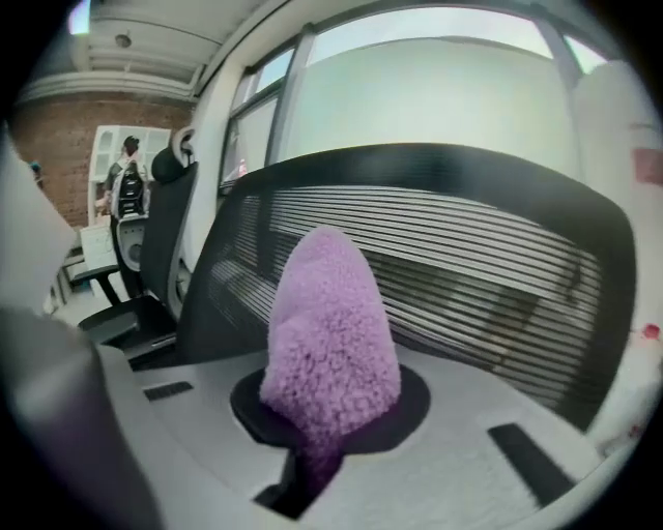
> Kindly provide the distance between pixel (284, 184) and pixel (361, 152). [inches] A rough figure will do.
about 4 inches
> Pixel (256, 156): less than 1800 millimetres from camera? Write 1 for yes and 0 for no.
1
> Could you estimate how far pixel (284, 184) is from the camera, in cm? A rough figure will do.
about 18 centimetres
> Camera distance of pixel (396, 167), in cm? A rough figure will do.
about 11 centimetres
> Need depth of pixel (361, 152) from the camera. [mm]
about 127 millimetres
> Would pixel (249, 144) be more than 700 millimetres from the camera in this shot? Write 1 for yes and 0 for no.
1
